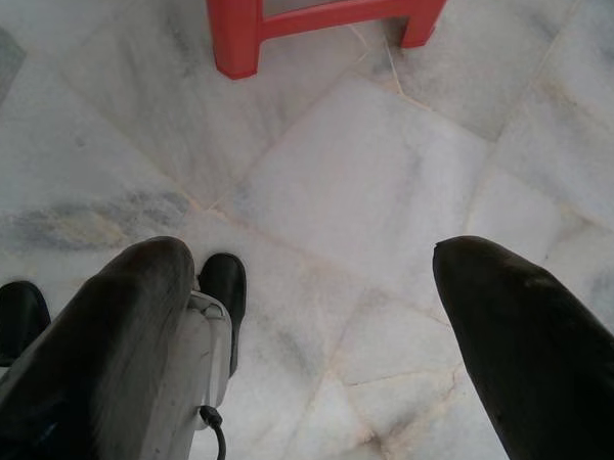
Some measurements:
1. If you measured straight from pixel (356, 354) to pixel (110, 135) with a ruler, what would you get?
0.515 meters.
2. Range to pixel (367, 89)?
0.651 meters.
3. Camera-to-pixel (110, 135) range?
0.622 meters.
